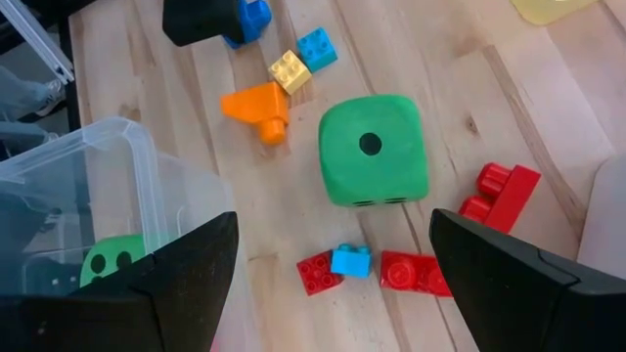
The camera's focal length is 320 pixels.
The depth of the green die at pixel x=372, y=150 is 234 mm.
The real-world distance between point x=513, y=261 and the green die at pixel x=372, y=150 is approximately 168 mm.
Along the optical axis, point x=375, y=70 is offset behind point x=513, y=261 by 255 mm.
